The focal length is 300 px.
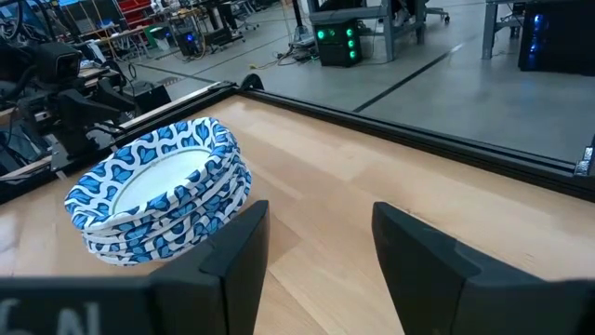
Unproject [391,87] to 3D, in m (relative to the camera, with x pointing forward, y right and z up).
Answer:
(3.256, 1.034, 0.867)

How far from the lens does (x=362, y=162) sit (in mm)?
408

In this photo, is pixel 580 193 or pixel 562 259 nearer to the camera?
pixel 562 259

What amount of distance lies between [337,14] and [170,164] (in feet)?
13.416

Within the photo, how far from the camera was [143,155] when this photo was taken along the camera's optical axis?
379 mm

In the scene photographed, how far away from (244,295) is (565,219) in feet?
1.031

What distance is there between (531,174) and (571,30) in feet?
10.158

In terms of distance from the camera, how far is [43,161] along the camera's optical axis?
703 mm

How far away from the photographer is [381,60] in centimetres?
408.4

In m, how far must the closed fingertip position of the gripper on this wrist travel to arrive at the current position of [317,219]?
0.232

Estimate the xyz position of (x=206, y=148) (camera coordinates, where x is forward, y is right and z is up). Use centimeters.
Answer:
(37.3, -11.1, 2.4)

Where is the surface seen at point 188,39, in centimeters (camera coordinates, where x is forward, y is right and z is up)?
(555.7, -201.0, 238.2)

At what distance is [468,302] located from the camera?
6.0cm

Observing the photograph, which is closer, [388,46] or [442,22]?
[388,46]

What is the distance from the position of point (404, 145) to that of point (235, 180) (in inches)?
9.43

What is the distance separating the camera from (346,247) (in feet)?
0.965

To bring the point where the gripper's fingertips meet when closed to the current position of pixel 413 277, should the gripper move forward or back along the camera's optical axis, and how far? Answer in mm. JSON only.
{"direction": "back", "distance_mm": 29}

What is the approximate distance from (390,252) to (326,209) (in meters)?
0.254

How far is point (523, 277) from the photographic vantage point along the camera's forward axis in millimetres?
61

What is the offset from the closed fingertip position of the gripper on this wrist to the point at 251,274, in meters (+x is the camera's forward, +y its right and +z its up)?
(-0.036, -0.022, -0.007)

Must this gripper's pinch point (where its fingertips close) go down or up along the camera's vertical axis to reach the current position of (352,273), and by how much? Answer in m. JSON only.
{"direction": "down", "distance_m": 0.076}

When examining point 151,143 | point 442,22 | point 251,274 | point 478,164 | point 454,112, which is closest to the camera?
point 251,274

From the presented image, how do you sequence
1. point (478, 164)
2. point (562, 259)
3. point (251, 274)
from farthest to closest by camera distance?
point (478, 164), point (562, 259), point (251, 274)

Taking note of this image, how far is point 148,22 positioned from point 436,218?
6501 mm

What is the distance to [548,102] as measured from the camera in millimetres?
2316

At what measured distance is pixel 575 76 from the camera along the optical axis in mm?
2516

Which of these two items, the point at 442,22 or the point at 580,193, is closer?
the point at 580,193
